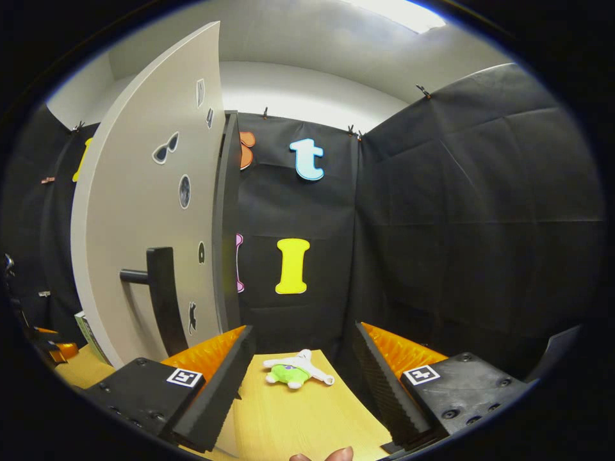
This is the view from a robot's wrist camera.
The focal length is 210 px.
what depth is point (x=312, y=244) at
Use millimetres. approx. 1103 millimetres
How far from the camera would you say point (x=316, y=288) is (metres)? approx. 1.111 metres
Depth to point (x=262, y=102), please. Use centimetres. approx. 103.5 centimetres
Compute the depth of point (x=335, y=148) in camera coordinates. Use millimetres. approx. 1176 millimetres
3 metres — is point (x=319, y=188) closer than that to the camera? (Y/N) Y
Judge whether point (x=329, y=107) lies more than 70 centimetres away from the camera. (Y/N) Y
